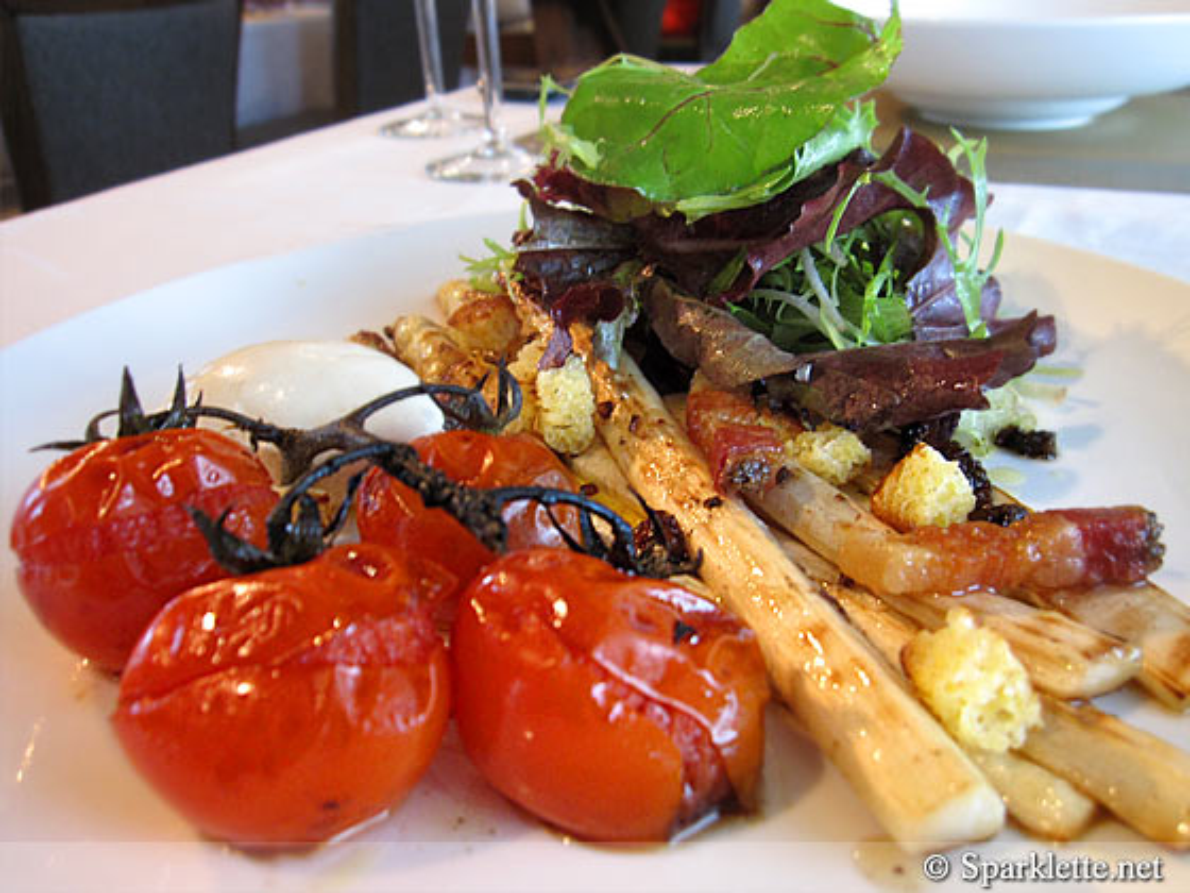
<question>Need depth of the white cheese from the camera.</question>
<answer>25.0 cm</answer>
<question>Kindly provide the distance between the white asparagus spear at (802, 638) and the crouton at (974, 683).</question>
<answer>2.5 cm</answer>
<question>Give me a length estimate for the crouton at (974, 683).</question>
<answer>1.9 cm</answer>
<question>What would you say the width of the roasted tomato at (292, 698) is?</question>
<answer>3.8 cm</answer>
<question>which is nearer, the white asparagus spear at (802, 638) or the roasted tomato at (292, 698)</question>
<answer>the roasted tomato</answer>
